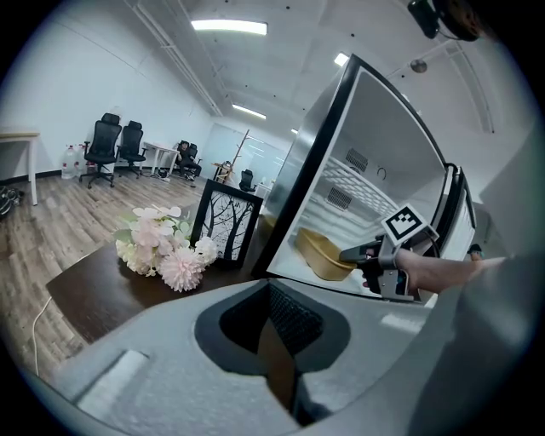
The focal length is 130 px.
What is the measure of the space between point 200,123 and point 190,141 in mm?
843

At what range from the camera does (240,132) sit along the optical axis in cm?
425.5

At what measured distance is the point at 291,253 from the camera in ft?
0.973

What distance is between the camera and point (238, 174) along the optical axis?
184.27 inches

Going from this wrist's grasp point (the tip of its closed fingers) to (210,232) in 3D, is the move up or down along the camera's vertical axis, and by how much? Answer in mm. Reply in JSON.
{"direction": "up", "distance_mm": 23}

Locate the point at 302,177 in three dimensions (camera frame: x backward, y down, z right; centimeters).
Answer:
(-17.6, -5.5, 4.7)

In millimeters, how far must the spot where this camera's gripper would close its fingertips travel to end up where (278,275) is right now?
124

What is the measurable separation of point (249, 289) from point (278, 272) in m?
0.141

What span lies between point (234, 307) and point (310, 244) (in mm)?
252

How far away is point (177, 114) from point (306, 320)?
5.033m

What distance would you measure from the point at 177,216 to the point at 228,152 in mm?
5039

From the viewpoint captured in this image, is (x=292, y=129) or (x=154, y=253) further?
(x=292, y=129)

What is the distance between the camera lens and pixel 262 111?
3.868m

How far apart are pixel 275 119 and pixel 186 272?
5360 mm

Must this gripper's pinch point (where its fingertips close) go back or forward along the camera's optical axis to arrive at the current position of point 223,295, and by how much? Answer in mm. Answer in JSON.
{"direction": "back", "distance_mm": 33}

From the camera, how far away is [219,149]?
435.4 cm

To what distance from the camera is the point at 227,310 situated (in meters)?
0.061

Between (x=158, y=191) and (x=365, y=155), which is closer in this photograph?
(x=365, y=155)

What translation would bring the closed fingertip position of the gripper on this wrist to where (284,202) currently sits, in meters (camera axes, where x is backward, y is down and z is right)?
(-0.082, -0.074, 0.015)

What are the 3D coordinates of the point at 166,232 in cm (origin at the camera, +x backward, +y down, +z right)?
(-14.5, 2.2, -13.8)

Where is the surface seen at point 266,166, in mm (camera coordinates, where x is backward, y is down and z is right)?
(-4615, -1850, -91)

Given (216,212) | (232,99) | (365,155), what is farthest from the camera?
(232,99)

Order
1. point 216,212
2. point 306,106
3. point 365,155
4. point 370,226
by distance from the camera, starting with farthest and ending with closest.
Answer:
point 306,106
point 370,226
point 365,155
point 216,212

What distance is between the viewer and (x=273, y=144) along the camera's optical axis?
173.11 inches

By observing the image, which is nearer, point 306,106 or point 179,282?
point 179,282

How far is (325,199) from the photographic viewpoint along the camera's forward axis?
0.404 metres

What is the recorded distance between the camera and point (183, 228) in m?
0.180
